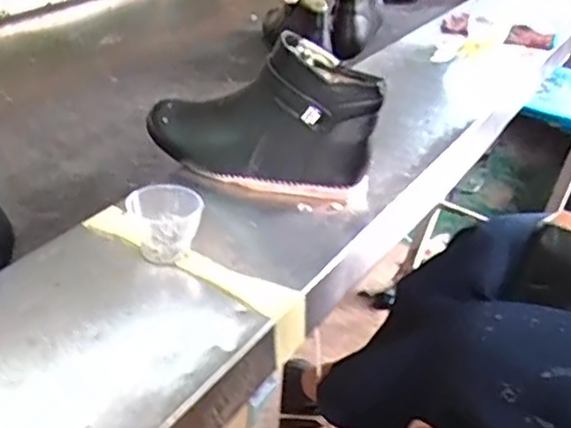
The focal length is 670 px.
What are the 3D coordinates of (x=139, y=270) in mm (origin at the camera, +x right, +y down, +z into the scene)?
(-127, 49, 576)

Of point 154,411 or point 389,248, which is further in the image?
point 389,248

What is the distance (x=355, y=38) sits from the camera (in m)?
1.148

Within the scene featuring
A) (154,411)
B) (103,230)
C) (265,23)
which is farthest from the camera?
(265,23)

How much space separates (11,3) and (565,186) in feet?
3.916

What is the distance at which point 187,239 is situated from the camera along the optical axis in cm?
59.2

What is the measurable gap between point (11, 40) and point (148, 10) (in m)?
0.452

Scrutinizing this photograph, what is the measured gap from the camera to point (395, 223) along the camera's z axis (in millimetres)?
1491

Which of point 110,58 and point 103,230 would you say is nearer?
point 103,230

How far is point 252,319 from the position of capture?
522mm

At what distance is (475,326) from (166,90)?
0.530 meters

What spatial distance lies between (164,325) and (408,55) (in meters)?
0.667

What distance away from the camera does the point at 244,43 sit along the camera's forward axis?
117.5cm

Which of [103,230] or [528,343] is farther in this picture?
[528,343]

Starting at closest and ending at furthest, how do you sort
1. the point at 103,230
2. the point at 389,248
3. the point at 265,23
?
the point at 103,230
the point at 265,23
the point at 389,248

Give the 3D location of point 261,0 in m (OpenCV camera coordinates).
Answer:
(-0.063, -0.561, 1.755)

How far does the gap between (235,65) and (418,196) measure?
0.542m

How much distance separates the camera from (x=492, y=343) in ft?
2.442

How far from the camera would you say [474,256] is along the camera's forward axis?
0.839 meters

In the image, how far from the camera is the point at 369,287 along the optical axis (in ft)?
4.702

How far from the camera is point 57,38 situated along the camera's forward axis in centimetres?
112.5

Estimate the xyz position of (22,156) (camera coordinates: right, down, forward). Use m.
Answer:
(-0.317, -0.070, 0.792)

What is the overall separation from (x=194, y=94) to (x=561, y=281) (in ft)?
1.789
